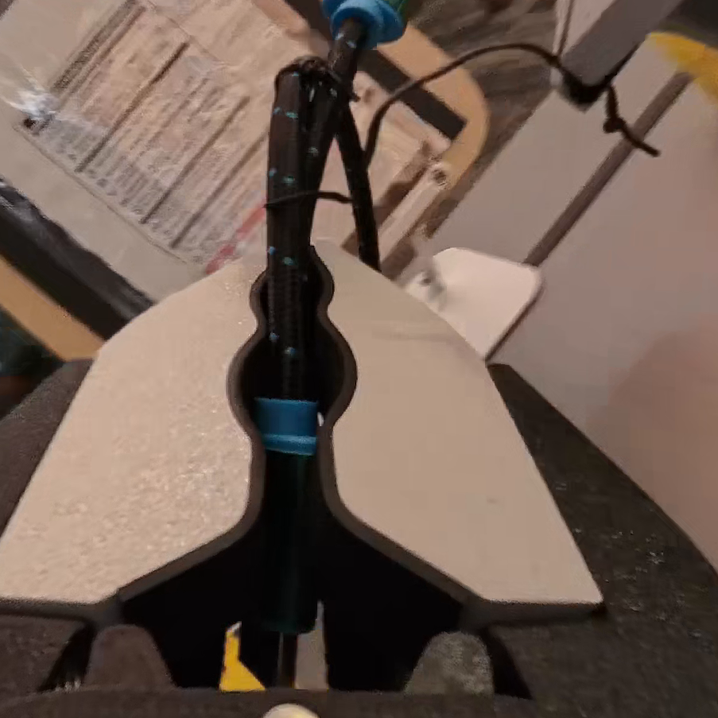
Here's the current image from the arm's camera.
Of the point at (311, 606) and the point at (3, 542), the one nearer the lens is the point at (3, 542).
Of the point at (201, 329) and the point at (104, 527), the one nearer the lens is the point at (104, 527).
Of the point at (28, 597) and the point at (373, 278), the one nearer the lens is the point at (28, 597).
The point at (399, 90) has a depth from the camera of 44.7 centimetres.
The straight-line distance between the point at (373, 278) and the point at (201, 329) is 3.4 centimetres.
